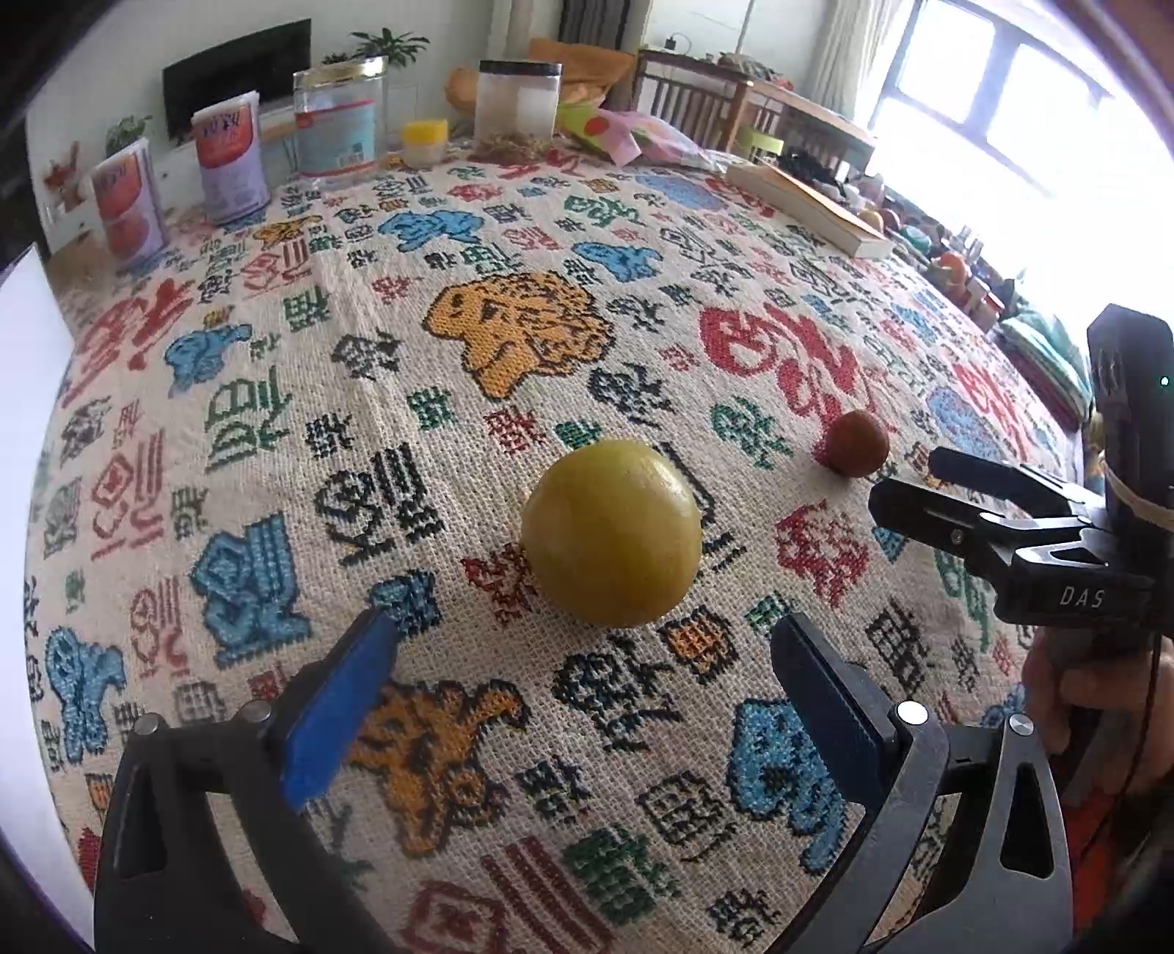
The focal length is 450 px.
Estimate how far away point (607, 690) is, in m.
0.126
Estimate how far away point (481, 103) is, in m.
0.331
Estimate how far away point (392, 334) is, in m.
0.199
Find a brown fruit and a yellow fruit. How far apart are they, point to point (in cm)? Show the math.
Brown fruit: pixel (856, 445), depth ~ 17.7 cm
Yellow fruit: pixel (611, 533), depth ~ 10.9 cm
Difference across the image ~ 12.1 cm
Depth difference = 17.7 - 10.9 = 6.8 cm
Distance = sqrt(difference across the image**2 + depth difference**2) = sqrt(12.1**2 + 6.8**2) = 13.9 cm
